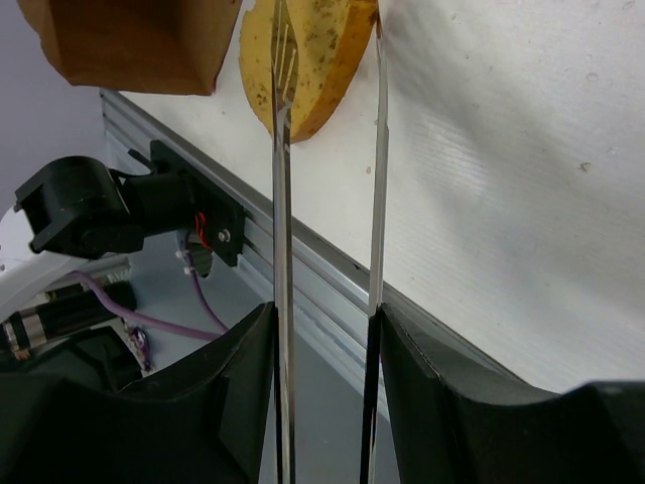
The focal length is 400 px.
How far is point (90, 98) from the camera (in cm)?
58.1
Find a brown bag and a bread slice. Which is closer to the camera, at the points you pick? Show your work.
Brown bag: pixel (144, 45), depth ≈ 33.6 cm
Bread slice: pixel (333, 29), depth ≈ 21.5 cm
Compare the depths: 21.5 < 33.6
Answer: bread slice
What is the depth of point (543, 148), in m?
0.18
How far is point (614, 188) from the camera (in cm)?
16.0
